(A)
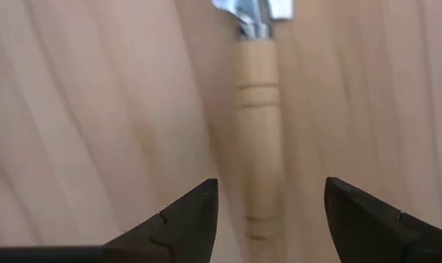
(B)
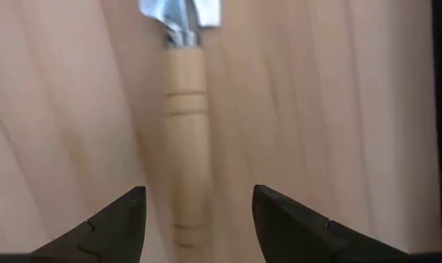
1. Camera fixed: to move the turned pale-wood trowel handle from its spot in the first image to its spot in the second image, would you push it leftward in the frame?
yes
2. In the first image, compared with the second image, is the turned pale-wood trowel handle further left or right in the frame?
right
